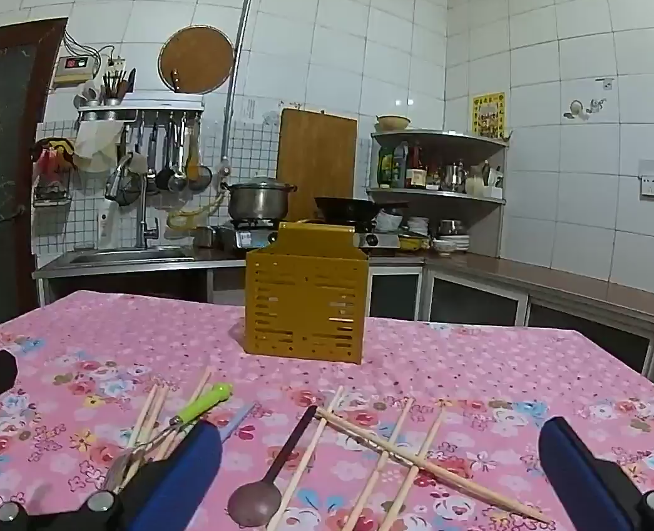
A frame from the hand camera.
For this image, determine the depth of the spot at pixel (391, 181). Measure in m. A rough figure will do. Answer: 2.1 m
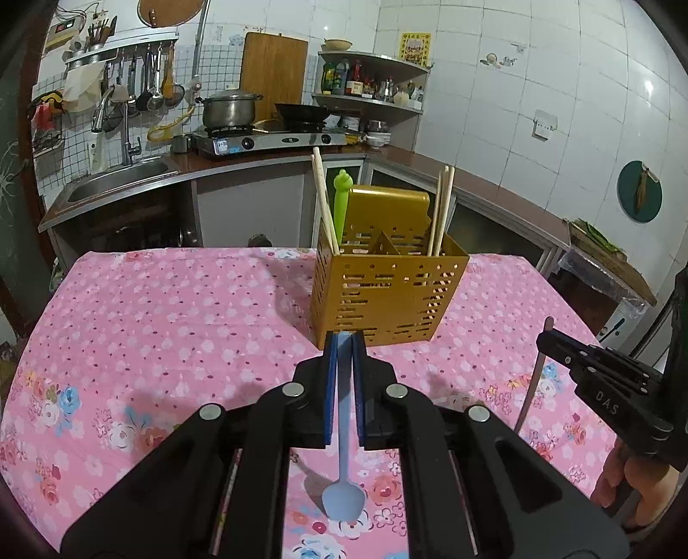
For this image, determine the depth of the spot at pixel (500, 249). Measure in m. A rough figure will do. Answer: 1.0 m
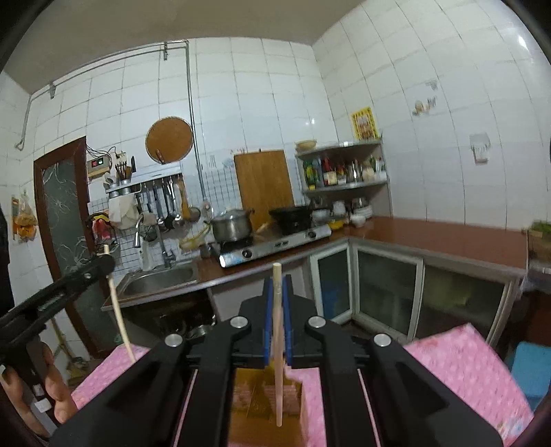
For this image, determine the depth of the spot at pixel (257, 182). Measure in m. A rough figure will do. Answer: 1.6 m
